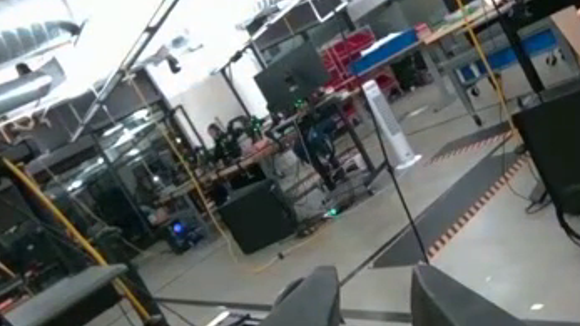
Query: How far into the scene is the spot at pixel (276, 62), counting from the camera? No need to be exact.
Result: I'd estimate 443 cm.
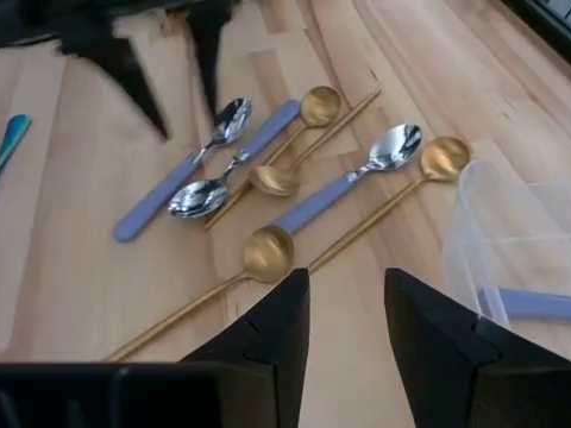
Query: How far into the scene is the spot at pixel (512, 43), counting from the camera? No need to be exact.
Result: I'd estimate 41 cm.
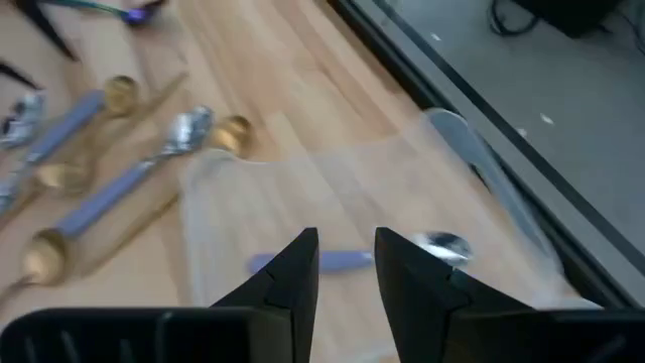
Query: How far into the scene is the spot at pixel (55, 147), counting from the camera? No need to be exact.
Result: I'd estimate 28 cm.
